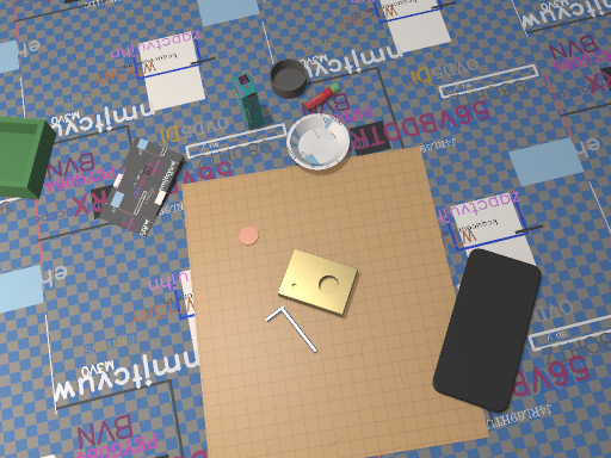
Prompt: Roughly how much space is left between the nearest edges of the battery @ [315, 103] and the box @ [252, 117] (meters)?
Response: 0.048

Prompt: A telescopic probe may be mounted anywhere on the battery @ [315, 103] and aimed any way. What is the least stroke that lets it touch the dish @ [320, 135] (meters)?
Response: 0.013

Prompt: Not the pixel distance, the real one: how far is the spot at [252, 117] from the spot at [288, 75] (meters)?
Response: 0.077

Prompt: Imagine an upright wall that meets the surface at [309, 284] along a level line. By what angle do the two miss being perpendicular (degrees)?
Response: 0

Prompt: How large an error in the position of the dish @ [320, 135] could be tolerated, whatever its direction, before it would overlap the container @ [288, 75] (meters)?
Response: 0.033

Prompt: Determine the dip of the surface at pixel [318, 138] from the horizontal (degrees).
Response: 0

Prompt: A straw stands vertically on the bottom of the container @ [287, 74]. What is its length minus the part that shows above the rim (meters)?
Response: 0.016

